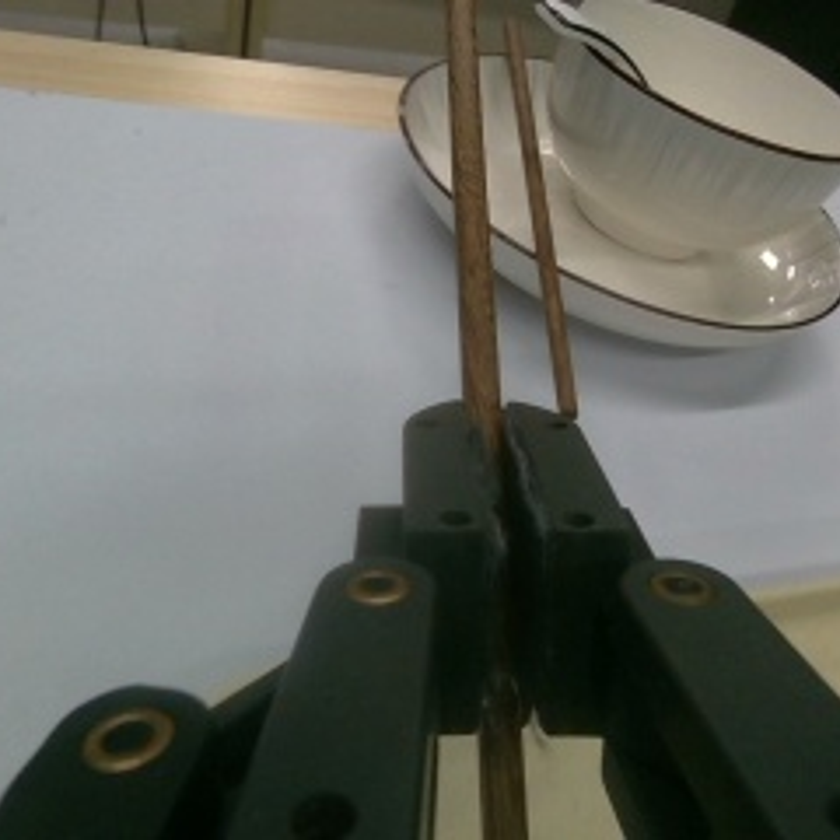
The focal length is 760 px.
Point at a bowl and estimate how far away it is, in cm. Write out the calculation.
Pixel: (708, 152)
Endpoints: (555, 75), (818, 207)
Size in pixels = √((818 − 555)² + (207 − 75)²) = 294 px
Actual size ≈ 9.9 cm
Distance from the camera = focal length × actual size / size in pixels = 760 × 9.9 / 294 = 25.6 cm
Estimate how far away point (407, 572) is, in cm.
7.3
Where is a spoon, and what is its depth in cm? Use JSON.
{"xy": [596, 40], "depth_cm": 22.9}
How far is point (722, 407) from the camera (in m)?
0.259
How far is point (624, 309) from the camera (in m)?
0.233
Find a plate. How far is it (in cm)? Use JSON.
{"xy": [726, 299], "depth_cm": 28.9}
